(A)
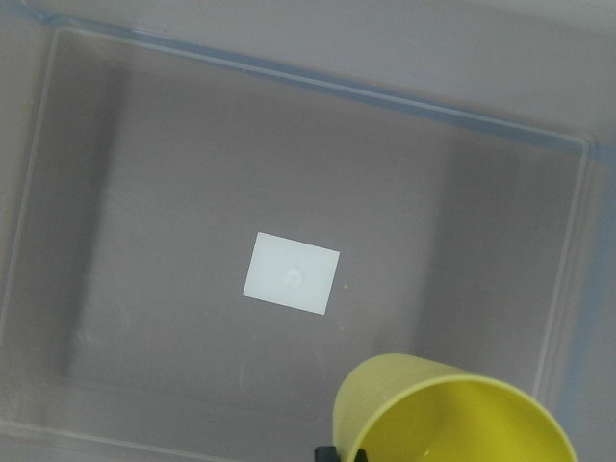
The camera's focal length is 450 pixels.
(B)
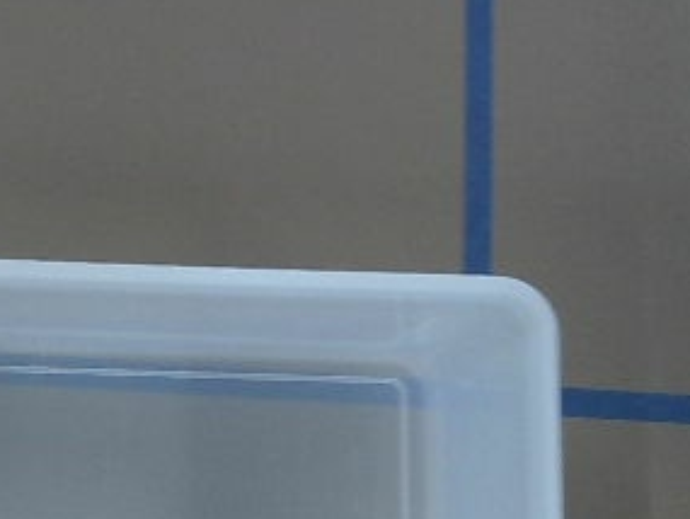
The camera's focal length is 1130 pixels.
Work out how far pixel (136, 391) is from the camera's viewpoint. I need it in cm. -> 36.7 cm
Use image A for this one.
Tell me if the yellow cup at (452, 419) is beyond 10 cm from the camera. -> yes
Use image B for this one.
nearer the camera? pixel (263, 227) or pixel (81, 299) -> pixel (81, 299)
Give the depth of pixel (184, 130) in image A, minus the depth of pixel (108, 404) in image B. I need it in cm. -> -12.8 cm
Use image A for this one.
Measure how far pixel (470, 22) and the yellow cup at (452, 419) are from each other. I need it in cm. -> 20.7 cm
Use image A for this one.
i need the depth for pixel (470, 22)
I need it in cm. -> 24.2 cm
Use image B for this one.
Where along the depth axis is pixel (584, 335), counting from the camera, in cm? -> 39.9 cm
